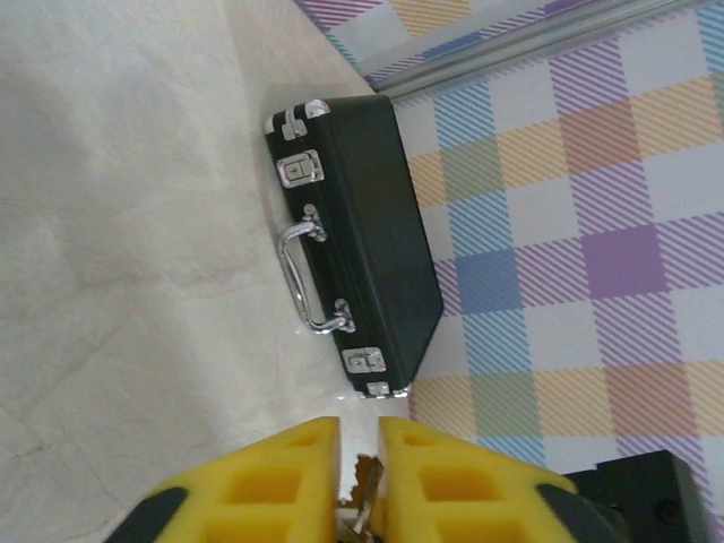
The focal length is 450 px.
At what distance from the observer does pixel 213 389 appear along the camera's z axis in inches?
11.98

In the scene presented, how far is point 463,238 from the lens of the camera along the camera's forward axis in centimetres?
67.5

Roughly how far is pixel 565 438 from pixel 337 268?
0.409 m

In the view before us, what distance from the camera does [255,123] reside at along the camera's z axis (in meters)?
0.396

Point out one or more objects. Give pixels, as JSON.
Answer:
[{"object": "brownish key", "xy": [362, 483]}]

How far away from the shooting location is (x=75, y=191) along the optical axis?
238mm

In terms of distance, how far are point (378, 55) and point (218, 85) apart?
1.235 ft

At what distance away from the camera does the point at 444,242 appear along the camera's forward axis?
2.253 ft

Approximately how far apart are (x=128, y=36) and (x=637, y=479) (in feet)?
1.148

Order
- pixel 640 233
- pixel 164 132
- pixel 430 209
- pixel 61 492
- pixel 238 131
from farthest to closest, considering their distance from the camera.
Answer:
1. pixel 430 209
2. pixel 640 233
3. pixel 238 131
4. pixel 164 132
5. pixel 61 492

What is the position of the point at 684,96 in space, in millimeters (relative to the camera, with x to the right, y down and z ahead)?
(422, -226, 563)

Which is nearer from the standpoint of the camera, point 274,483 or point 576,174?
point 274,483

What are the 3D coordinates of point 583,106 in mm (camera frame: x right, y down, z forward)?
(318, -232, 616)

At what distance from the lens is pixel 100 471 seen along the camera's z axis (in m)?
0.227

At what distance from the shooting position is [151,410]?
259mm

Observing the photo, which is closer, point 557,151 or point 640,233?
point 640,233

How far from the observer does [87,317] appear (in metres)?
0.234

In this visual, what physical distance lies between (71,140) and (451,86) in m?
0.598
